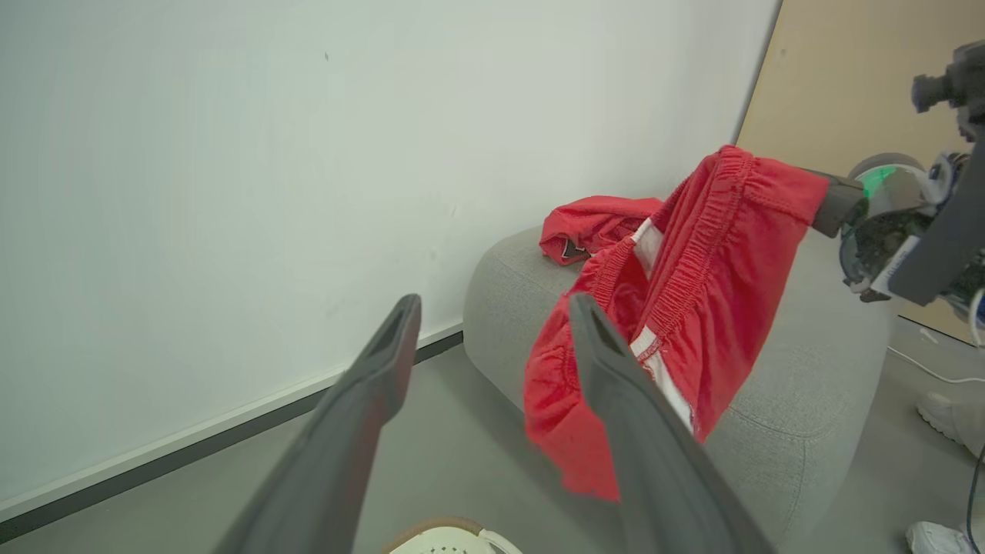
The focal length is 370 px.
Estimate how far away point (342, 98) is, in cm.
50.3
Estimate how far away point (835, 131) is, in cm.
103.9
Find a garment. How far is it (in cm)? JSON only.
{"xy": [686, 282], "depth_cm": 24.4}
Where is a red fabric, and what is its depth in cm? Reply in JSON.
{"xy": [593, 221], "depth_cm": 49.0}
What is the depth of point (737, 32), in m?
1.081
